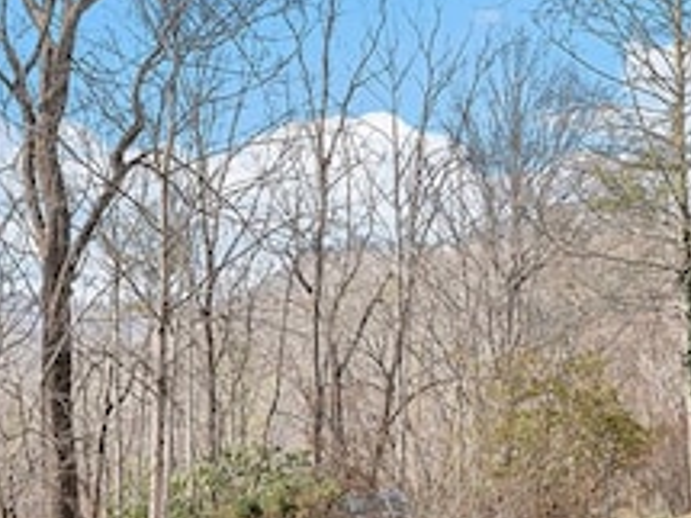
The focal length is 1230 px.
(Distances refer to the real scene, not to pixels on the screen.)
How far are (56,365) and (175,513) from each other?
7.16ft

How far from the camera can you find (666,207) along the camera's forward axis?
1826cm

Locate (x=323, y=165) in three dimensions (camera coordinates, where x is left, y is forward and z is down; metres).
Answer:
(0.31, 19.45, -1.43)

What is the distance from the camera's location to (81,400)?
1720 cm

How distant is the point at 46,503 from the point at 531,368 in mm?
5843

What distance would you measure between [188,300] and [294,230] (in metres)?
3.00

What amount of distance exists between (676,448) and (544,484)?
1041cm

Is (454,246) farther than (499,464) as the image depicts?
Yes

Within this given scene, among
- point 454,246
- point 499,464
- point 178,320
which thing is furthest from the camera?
point 454,246

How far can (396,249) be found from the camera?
20.8m

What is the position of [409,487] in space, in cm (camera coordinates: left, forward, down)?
(-75, 1402, 264)

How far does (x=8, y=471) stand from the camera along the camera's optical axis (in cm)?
1539

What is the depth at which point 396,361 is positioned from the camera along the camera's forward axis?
717 inches

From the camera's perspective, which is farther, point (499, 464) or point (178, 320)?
point (178, 320)

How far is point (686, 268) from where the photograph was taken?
18.2 m

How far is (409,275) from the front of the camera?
67.8ft

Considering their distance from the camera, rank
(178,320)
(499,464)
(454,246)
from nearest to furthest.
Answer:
(499,464), (178,320), (454,246)

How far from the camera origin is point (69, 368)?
48.0ft

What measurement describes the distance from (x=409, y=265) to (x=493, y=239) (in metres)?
3.62

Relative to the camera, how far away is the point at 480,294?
24.4m

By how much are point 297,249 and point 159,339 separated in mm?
5972

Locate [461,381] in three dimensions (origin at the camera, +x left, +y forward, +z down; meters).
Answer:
(-1.50, 15.62, 1.57)
